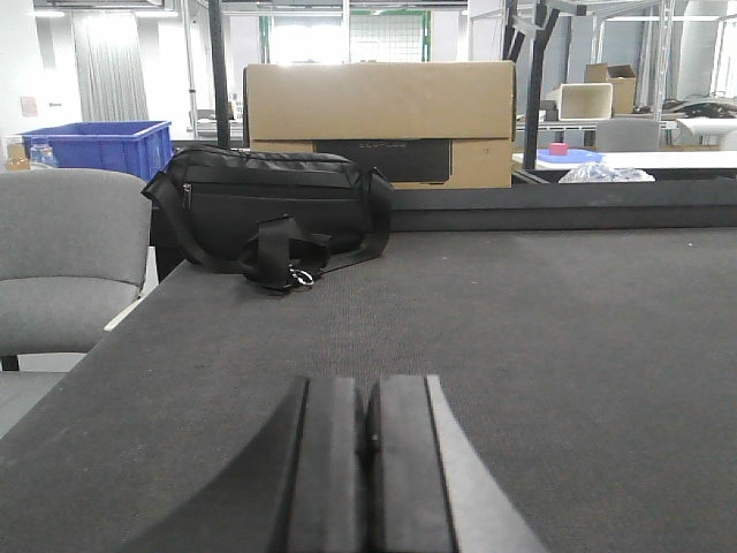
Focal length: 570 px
* **depth of point (175, 172):** 793 mm
* **point (442, 471) camera distance:** 81 mm
* **point (42, 167) z distance from camera:** 1276 mm
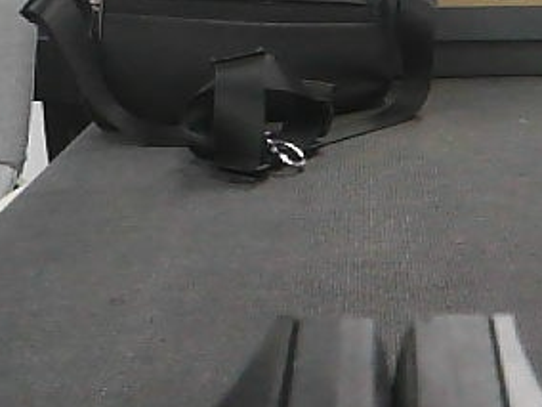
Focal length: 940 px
* **depth of point (294, 199):** 661 mm
* **point (90, 35) camera distance:** 796 mm
* **point (224, 18) z distance from camera:** 794 mm
